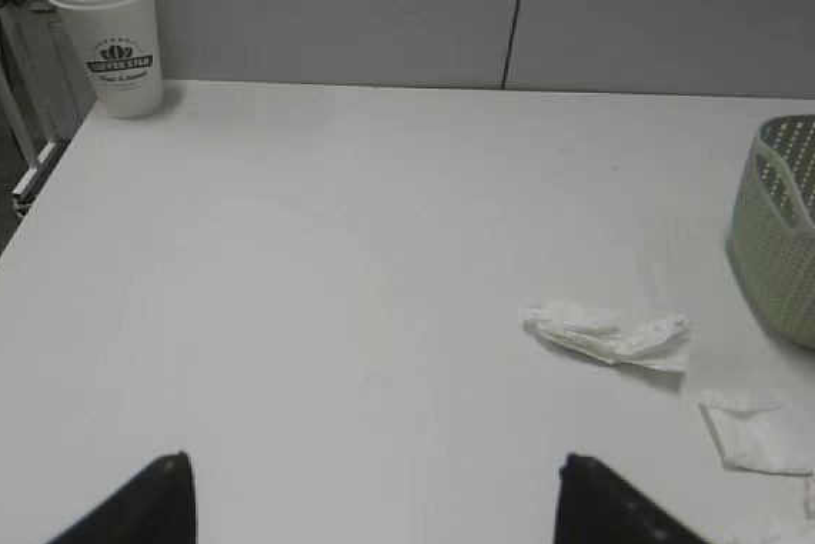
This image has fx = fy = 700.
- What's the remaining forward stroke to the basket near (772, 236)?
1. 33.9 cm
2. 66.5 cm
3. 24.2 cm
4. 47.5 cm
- 1. 33.9 cm
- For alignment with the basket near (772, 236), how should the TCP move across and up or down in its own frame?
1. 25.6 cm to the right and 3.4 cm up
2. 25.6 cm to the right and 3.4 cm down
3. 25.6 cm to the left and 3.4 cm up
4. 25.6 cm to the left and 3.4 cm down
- 2. 25.6 cm to the right and 3.4 cm down
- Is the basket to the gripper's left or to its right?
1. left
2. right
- 2. right
